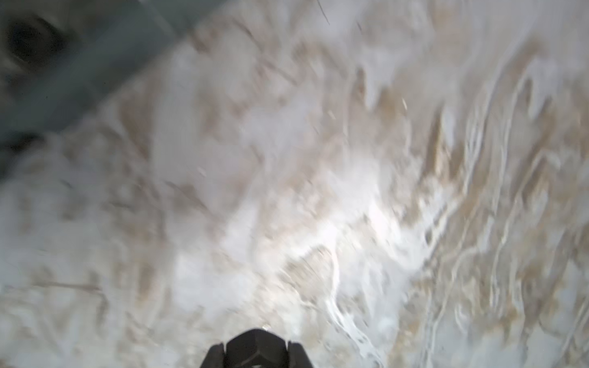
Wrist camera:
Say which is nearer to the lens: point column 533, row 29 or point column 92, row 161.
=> Point column 92, row 161.
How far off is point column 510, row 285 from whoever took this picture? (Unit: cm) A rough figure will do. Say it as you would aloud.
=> Nineteen centimetres.
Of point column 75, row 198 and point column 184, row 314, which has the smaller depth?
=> Point column 75, row 198.
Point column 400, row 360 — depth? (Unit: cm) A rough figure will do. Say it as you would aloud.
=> Nineteen centimetres.
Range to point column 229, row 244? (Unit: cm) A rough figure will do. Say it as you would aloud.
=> Sixteen centimetres.
